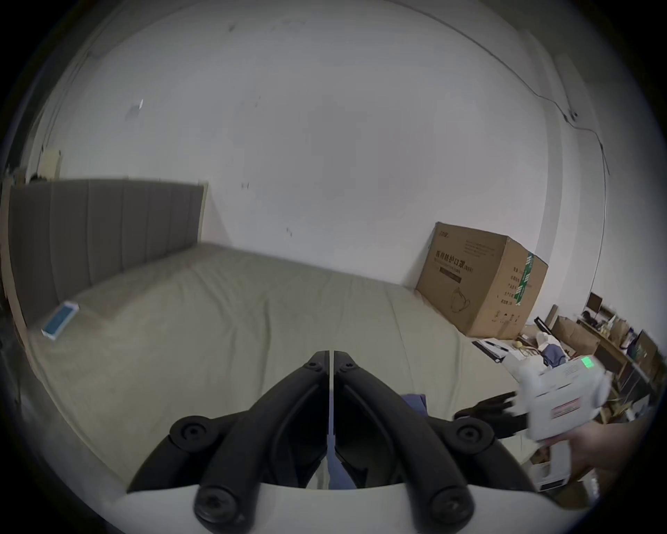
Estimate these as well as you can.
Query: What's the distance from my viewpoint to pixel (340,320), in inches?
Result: 25.4 in.
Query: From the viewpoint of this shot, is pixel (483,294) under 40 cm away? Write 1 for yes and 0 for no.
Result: 0
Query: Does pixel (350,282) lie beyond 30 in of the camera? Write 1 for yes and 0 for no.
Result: 1
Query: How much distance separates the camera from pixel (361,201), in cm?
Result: 113.1 cm.
